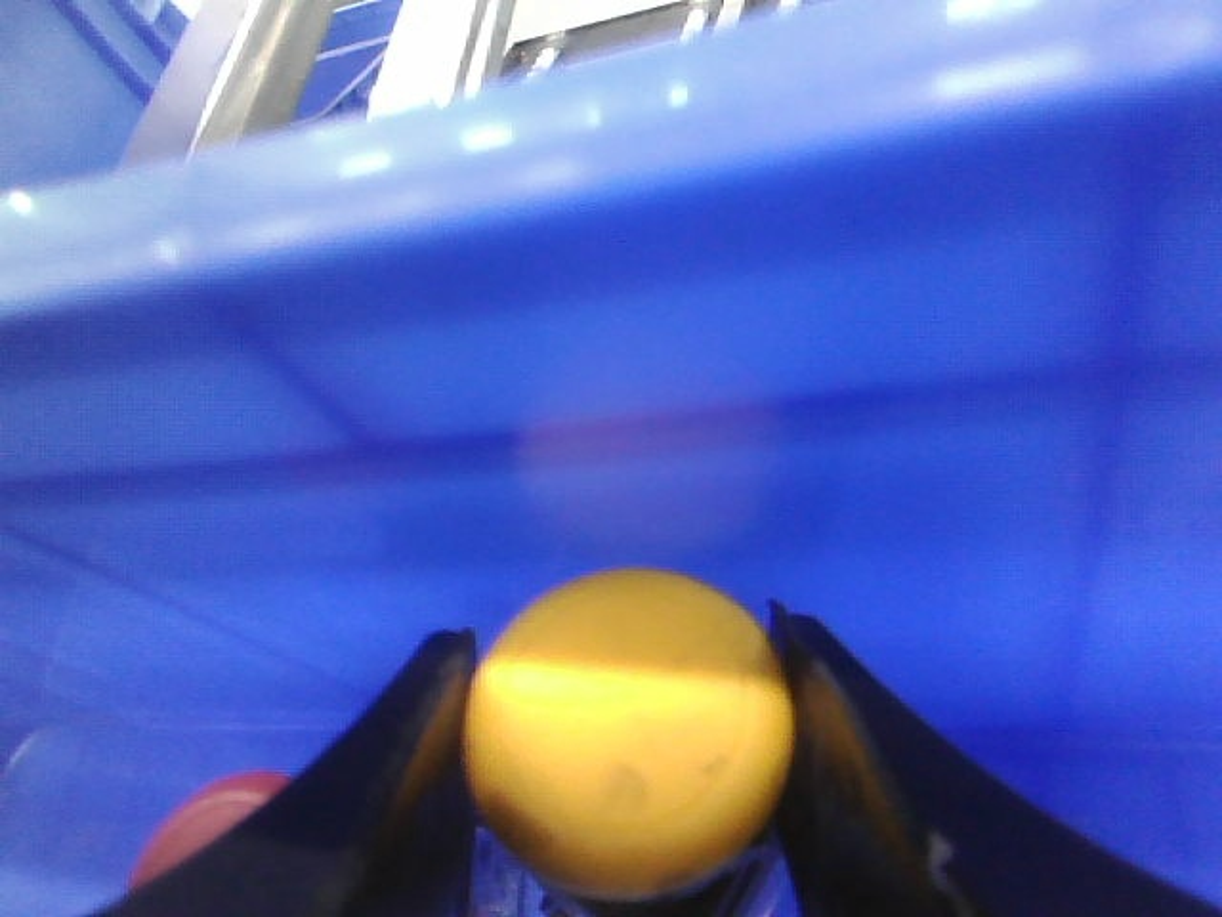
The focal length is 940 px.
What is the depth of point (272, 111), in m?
0.427
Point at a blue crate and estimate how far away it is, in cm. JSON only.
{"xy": [821, 310], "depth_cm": 8.5}
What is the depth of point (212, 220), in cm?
8.7
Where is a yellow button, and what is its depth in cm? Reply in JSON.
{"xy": [631, 734], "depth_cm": 10.3}
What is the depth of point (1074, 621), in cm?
14.1
